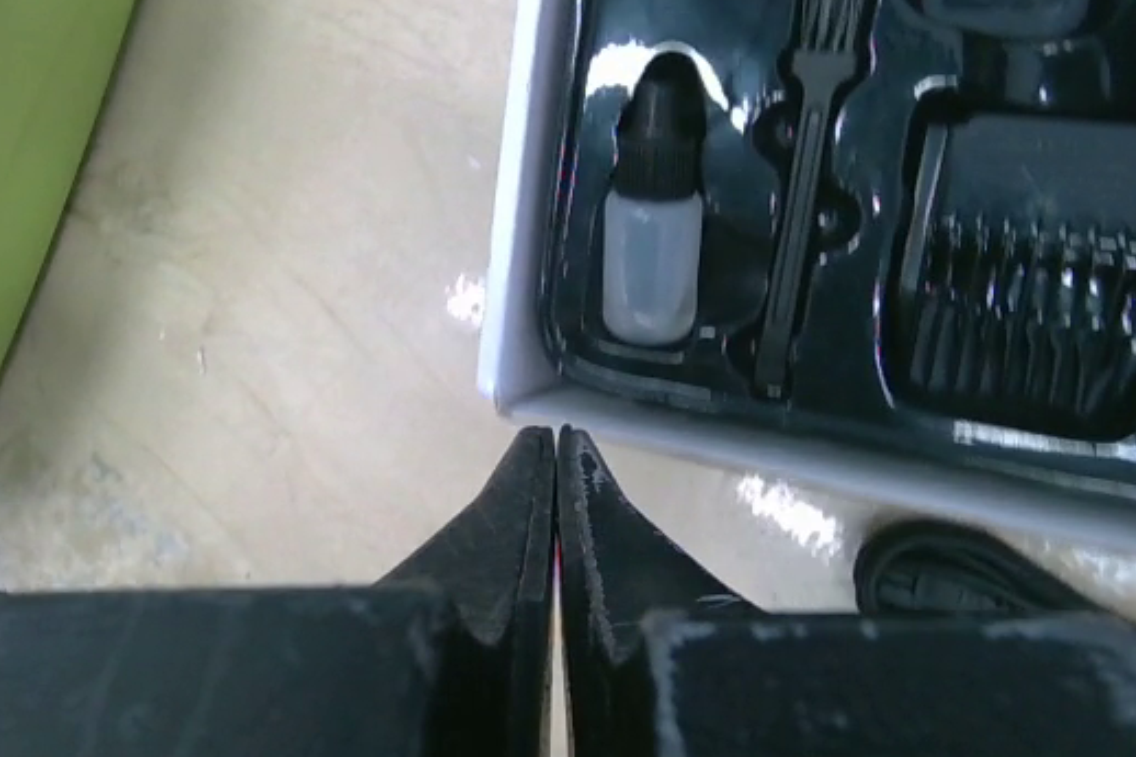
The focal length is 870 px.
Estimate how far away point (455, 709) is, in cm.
4.2
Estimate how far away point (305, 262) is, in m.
0.281
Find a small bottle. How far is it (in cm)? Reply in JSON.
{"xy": [652, 218], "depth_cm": 18.2}
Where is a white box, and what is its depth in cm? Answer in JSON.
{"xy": [527, 389], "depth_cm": 19.2}
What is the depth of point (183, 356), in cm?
30.4
